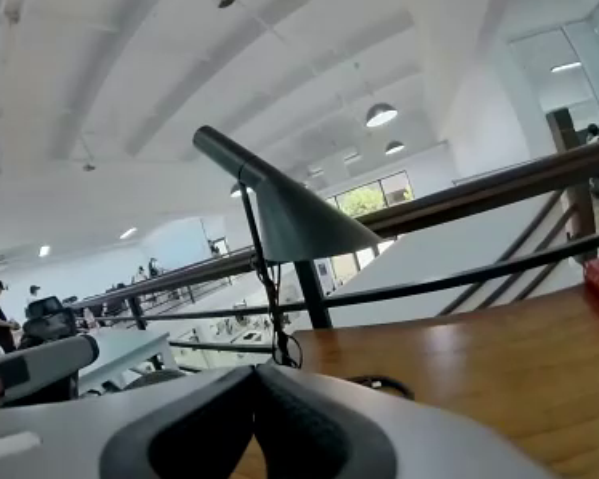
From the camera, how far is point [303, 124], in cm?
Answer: 605.5 cm
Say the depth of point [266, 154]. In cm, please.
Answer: 704.0 cm
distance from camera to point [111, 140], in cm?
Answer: 377.1 cm
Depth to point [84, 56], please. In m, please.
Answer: 1.932 m
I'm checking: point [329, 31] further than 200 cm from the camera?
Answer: yes
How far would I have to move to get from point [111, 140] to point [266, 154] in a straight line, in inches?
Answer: 169.3 in
